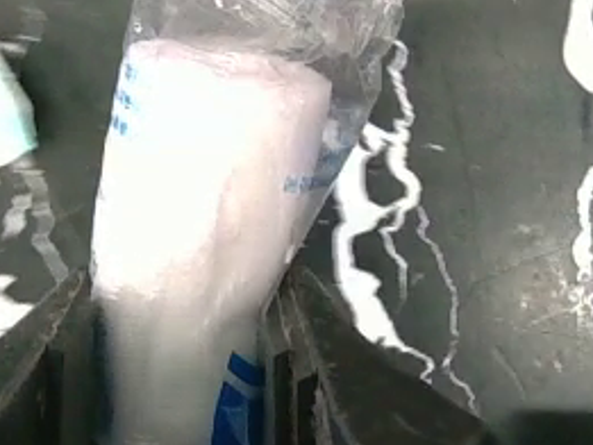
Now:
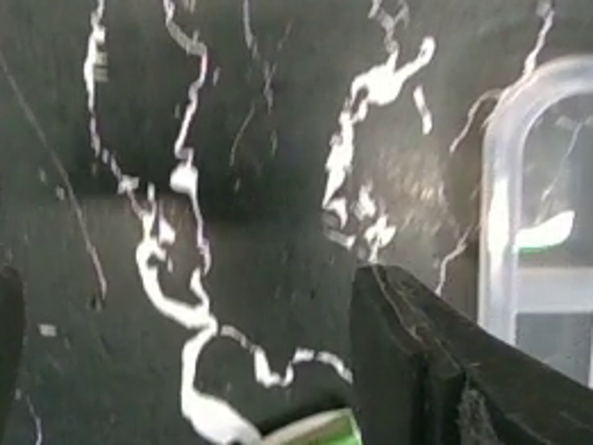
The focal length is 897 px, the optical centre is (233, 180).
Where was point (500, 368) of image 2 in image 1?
on the gripper
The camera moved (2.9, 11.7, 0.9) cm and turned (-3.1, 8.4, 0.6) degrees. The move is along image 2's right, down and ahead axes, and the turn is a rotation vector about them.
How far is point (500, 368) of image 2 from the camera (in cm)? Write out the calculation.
Same point in image 1: it moves with the camera, so can't triangulate
Depth by eye ≈ 9.6 cm
